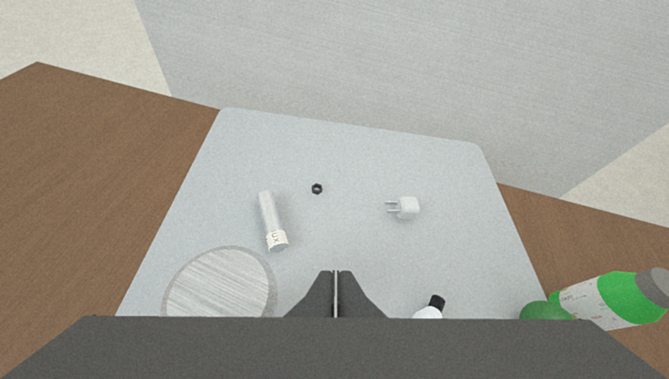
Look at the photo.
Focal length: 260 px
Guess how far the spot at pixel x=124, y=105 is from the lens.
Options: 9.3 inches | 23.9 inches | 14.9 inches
14.9 inches
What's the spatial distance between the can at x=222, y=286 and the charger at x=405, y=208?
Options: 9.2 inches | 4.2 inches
9.2 inches
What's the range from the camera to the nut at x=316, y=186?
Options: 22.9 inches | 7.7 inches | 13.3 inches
13.3 inches
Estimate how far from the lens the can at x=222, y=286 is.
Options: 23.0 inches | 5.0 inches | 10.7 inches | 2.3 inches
5.0 inches
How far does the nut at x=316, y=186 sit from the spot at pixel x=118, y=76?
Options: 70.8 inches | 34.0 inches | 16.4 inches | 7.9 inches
70.8 inches
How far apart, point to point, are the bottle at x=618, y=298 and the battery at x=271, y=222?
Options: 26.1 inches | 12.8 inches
12.8 inches
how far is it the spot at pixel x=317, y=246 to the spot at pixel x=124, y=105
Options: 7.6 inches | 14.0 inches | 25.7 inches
14.0 inches
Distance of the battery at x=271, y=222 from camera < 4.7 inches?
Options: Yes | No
No
